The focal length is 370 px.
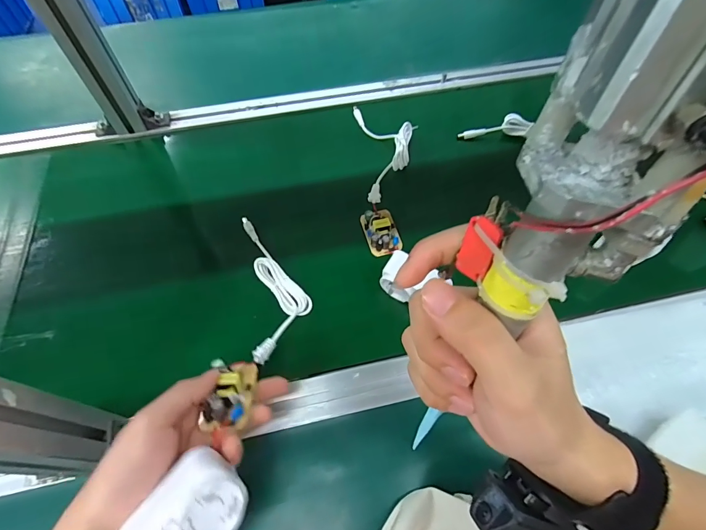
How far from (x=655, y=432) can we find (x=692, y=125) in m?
0.355

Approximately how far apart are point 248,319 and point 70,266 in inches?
10.89

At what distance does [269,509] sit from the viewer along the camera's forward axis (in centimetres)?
31.6

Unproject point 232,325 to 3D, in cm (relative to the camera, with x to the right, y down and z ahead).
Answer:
(-21.1, 10.6, 65.6)

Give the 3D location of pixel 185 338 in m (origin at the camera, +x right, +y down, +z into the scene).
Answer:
(-0.266, 0.116, 0.595)

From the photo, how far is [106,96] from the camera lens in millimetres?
502

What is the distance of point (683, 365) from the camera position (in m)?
0.361

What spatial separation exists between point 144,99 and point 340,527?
2.201 ft

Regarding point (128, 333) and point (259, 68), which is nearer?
point (128, 333)

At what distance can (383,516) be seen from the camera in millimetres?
310

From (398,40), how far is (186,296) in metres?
0.575

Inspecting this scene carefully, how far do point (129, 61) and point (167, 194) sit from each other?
0.737 feet

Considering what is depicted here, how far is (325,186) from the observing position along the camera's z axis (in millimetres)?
560

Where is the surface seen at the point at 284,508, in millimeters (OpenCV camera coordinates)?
(-58, 207, 318)

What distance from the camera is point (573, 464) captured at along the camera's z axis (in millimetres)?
173

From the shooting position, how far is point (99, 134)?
550 millimetres

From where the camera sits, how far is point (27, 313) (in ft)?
1.372

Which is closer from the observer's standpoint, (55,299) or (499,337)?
(499,337)

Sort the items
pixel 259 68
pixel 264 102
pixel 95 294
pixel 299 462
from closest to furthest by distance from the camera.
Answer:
pixel 299 462
pixel 95 294
pixel 264 102
pixel 259 68

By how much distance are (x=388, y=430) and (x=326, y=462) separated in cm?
6.1

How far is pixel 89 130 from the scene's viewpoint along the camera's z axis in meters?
0.546

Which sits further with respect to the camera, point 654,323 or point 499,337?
point 654,323

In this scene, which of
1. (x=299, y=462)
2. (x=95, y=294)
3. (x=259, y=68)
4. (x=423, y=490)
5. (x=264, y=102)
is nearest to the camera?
(x=423, y=490)
